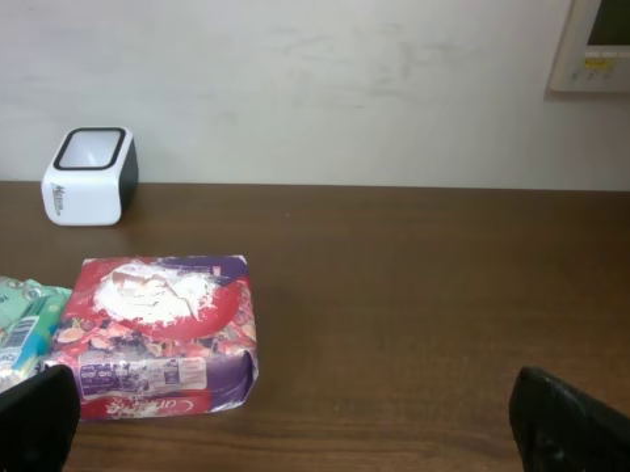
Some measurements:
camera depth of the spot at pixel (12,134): 58 centimeters.
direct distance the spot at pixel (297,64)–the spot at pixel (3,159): 45 centimeters.
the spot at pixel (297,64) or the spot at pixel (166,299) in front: The spot at pixel (166,299).
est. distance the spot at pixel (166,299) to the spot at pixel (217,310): 4 centimeters.
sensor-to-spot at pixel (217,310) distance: 28 centimeters.
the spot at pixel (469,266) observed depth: 46 centimeters.
